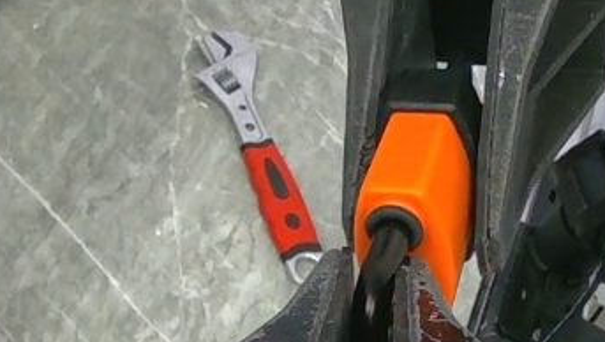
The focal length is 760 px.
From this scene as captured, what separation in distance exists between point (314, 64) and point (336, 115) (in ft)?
0.20

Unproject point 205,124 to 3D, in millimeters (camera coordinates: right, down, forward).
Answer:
(-79, -39, 661)

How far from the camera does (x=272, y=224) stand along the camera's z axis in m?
0.61

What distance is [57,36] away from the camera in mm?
677

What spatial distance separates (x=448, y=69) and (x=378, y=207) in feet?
0.14

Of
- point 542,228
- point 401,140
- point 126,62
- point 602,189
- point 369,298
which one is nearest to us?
point 369,298

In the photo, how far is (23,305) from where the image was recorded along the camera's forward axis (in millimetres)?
547

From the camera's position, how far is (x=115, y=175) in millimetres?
616

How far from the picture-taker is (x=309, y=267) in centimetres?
60.1

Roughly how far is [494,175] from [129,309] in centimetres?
44.4

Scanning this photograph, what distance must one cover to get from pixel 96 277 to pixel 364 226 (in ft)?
1.48

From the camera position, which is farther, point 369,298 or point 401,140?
point 401,140

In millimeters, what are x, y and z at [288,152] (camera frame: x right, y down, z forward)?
(-10, -16, 665)

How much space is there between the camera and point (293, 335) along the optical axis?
0.10 meters

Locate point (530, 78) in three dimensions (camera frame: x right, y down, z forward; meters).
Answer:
(0.051, -0.021, 0.165)

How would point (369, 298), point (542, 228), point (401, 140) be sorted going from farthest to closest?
point (542, 228) → point (401, 140) → point (369, 298)

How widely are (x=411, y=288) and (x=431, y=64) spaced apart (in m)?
0.10

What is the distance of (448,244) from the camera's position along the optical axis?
0.15 meters

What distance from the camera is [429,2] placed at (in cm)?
20.6

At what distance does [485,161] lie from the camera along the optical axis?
0.521ft

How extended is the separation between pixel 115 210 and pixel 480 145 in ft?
1.56

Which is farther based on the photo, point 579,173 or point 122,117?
point 122,117

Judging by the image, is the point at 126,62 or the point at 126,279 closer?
the point at 126,279
